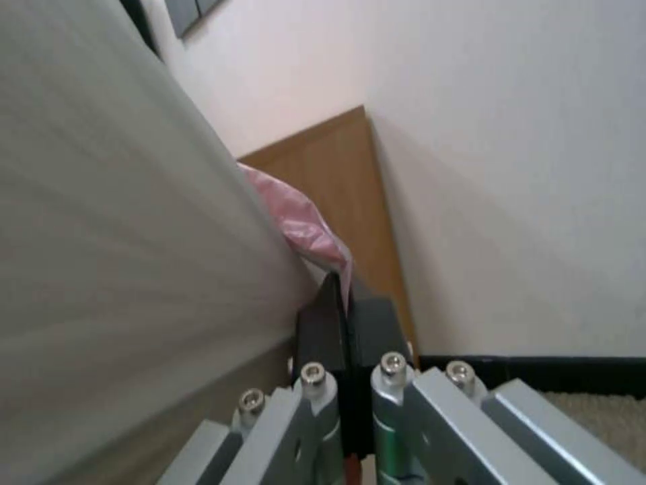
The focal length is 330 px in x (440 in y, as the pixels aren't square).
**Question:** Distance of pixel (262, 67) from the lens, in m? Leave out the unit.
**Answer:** 0.627

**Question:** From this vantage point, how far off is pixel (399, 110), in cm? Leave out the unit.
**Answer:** 53.4

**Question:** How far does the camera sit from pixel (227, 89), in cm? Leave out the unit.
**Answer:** 68.2

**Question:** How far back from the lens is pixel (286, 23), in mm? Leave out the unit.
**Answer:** 576

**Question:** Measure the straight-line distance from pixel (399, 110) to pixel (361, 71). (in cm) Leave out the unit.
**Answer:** 8.2

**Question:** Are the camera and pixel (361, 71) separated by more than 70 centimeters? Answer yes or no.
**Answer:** no

